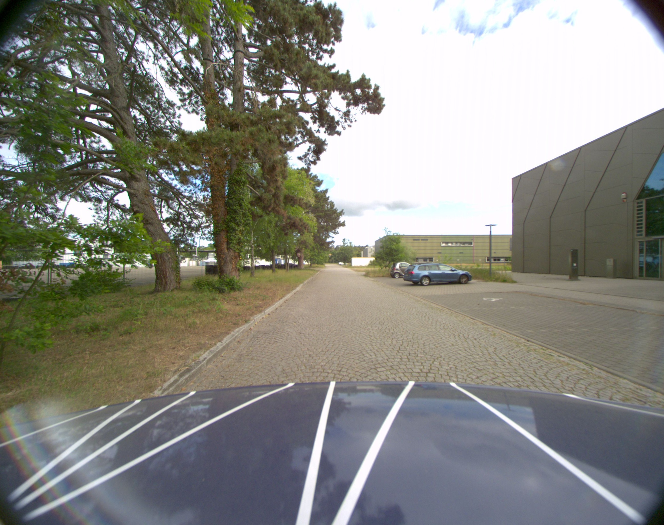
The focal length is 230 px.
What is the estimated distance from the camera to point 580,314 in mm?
7511

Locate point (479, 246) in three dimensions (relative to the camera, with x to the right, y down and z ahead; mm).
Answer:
(48927, -6291, 78131)

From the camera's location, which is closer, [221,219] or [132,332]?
[132,332]

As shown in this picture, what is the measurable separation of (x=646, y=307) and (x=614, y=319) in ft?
9.48

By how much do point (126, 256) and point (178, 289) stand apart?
7222 millimetres

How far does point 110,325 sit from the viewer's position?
491 centimetres

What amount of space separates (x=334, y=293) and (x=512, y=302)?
7.94m

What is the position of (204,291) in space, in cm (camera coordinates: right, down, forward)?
(-480, 99, 870)

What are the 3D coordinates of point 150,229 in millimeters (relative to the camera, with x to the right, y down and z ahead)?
(-6703, -1300, 8551)

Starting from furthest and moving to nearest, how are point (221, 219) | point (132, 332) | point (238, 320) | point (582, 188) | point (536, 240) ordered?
point (536, 240) → point (582, 188) → point (221, 219) → point (238, 320) → point (132, 332)

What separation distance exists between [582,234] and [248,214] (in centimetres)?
2396

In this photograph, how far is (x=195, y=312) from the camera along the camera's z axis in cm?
639

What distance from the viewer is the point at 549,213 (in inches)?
801

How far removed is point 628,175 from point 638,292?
31.0ft

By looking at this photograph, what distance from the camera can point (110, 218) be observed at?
11127 millimetres

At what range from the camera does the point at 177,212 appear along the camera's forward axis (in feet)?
44.7

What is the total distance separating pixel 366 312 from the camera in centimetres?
780

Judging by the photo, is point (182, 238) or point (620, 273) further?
point (620, 273)

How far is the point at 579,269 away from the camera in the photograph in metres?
18.0

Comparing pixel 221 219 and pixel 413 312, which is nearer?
pixel 413 312

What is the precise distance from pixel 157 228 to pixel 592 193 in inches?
1068

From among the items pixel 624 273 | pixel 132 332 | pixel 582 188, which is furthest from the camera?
pixel 582 188

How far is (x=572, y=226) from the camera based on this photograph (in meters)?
18.5
